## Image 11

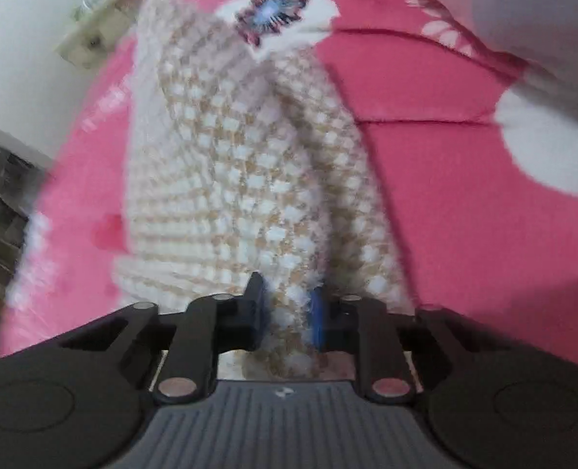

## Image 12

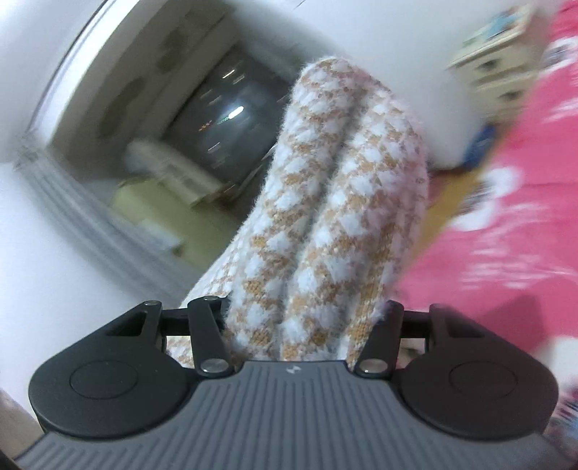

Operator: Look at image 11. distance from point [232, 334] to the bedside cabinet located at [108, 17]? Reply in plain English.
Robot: ~123.5 centimetres
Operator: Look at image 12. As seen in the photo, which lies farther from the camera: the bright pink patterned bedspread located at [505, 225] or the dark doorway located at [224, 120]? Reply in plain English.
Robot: The dark doorway.
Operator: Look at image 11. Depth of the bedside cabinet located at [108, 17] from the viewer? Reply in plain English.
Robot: The camera is 91.4 centimetres from the bedside cabinet located at [108, 17].
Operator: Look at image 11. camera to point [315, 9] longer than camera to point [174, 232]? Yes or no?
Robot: Yes
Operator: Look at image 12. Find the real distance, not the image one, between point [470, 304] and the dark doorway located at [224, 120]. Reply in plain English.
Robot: Around 317.6 centimetres, point to point.
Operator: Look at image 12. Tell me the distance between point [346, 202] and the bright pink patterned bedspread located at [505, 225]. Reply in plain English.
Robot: My estimate is 47.8 centimetres.
